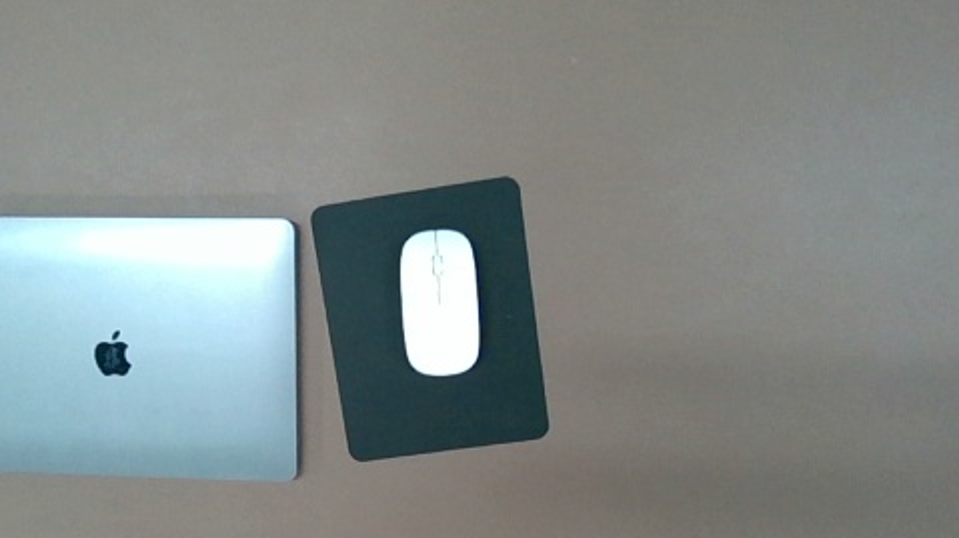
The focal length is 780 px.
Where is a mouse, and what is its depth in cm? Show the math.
Pixel: (437, 261)
Edges: (435, 228), (444, 374)
Size in the image = √((444 − 435)² + (374 − 228)²) = 146 px
Physical size ≈ 11.2 cm
Distance = focal length × physical size / size in the image = 780 × 11.2 / 146 = 59.8 cm
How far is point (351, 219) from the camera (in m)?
0.608
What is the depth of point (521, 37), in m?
0.580
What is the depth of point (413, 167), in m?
0.600
